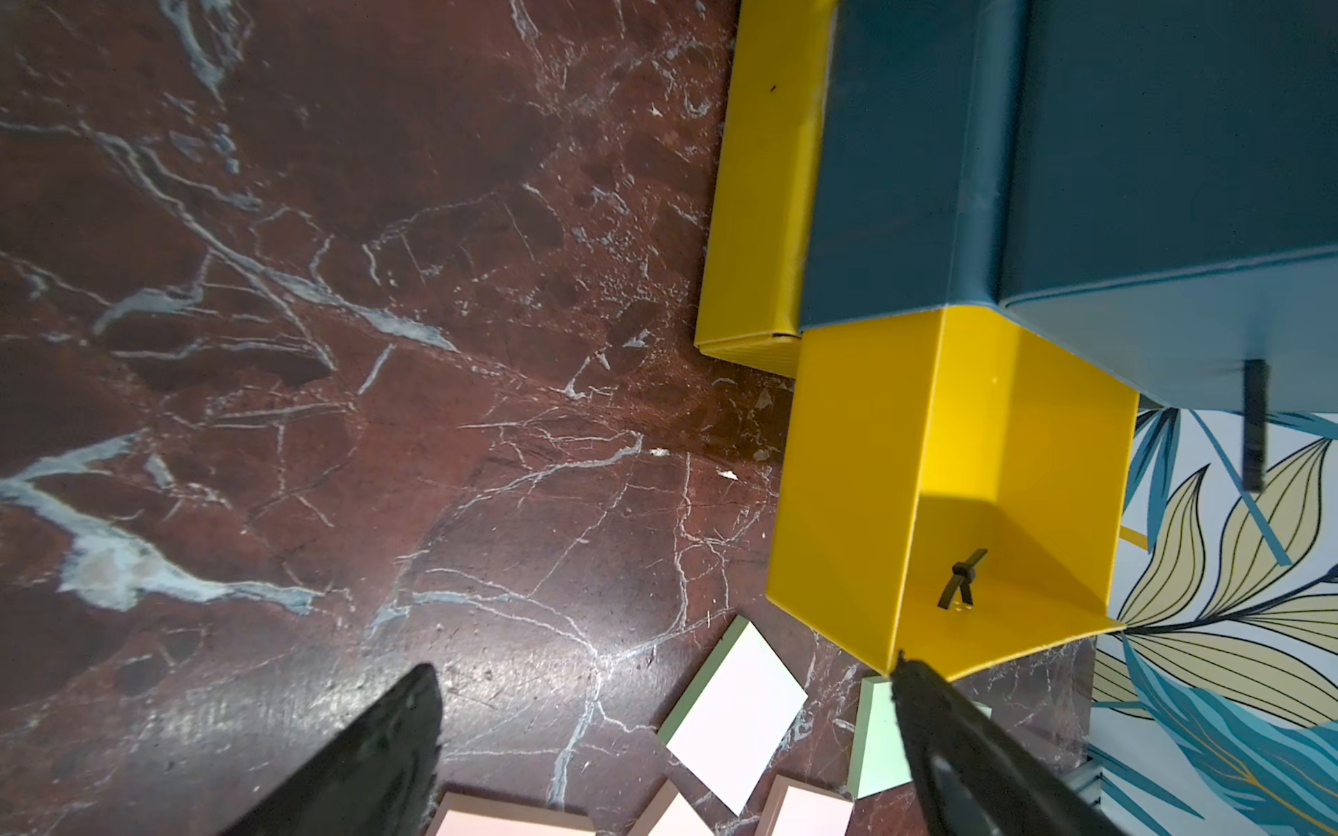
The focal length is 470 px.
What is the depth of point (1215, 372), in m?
0.162
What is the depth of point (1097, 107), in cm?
11.7
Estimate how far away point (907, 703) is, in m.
0.090
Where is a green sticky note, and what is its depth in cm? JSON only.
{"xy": [880, 768], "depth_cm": 35.3}
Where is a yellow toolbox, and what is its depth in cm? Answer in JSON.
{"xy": [959, 442], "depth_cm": 26.6}
